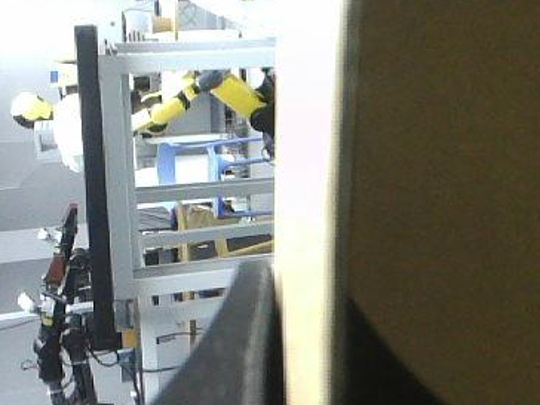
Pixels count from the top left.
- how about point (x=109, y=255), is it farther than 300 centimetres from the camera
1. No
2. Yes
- 1.
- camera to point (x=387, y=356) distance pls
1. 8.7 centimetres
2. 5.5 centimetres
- 1.
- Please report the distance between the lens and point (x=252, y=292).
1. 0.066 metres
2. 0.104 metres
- 2.
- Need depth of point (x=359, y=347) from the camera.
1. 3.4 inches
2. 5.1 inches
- 1.
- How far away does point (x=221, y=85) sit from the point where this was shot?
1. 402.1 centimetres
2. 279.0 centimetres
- 1.
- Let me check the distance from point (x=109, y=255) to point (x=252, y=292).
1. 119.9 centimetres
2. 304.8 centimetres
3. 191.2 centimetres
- 3.
